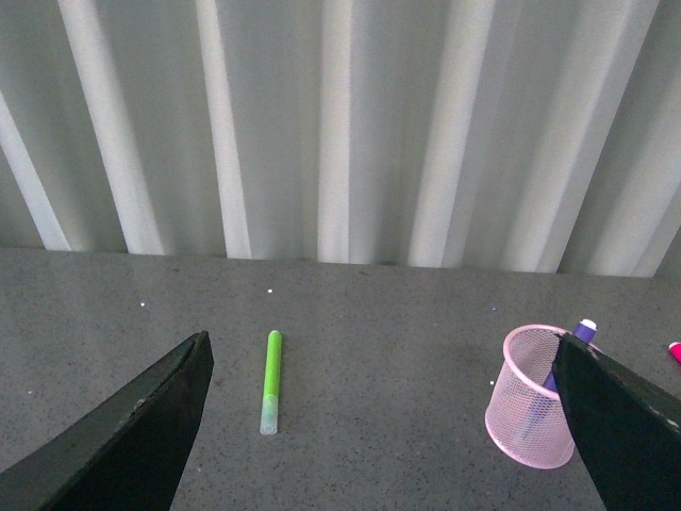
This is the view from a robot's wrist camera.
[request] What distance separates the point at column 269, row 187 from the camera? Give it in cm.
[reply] 62.1 centimetres
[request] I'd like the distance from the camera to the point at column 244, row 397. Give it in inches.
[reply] 17.2 inches
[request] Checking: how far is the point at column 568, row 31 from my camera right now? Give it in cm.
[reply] 50.6 centimetres
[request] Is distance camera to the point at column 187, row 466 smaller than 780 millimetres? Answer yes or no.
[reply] Yes
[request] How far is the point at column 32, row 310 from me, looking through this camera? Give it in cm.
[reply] 54.6 centimetres
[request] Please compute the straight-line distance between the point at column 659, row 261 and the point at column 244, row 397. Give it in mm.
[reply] 668 millimetres
